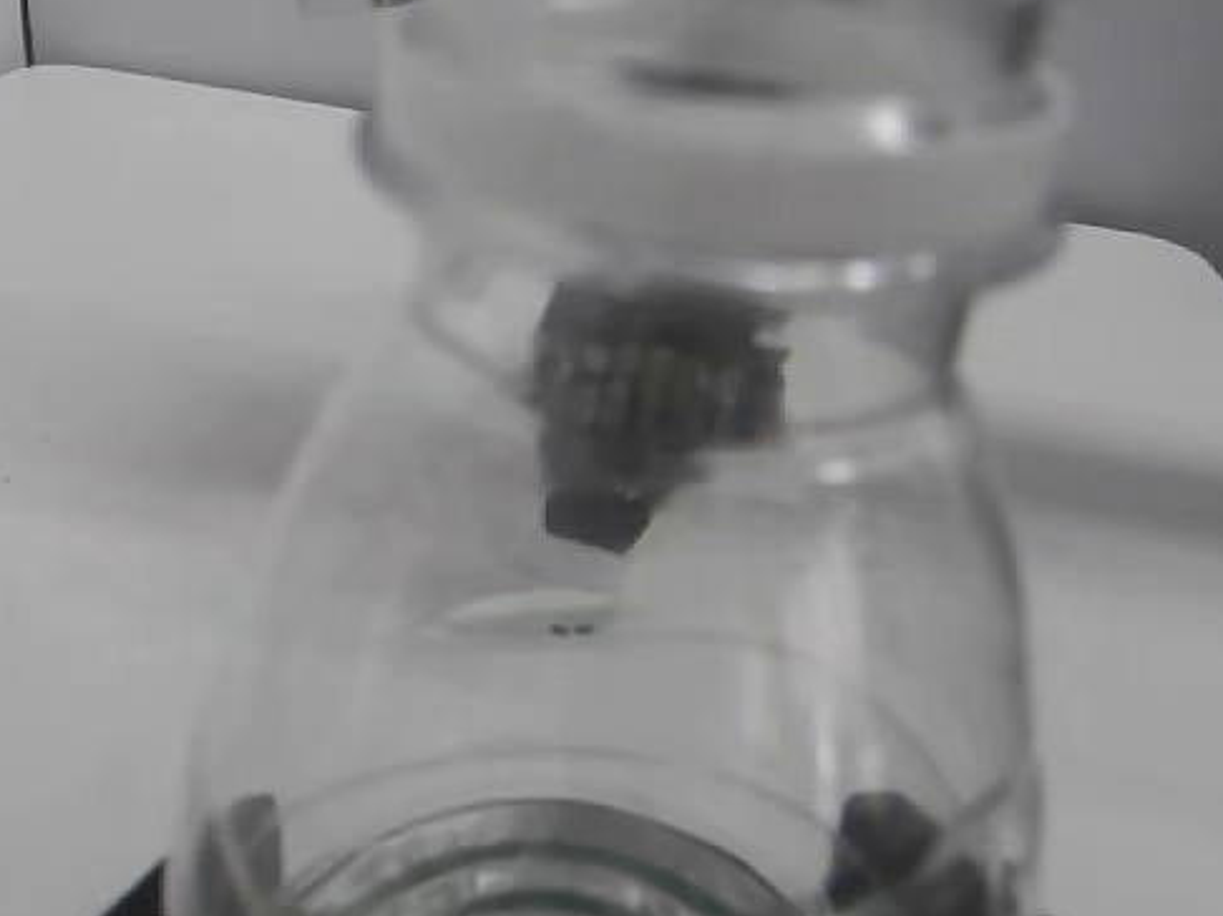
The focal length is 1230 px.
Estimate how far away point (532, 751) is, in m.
0.244
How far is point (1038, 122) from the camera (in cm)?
59.5
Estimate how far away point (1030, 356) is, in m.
0.459
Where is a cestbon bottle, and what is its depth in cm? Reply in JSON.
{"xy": [610, 718], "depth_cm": 25.6}
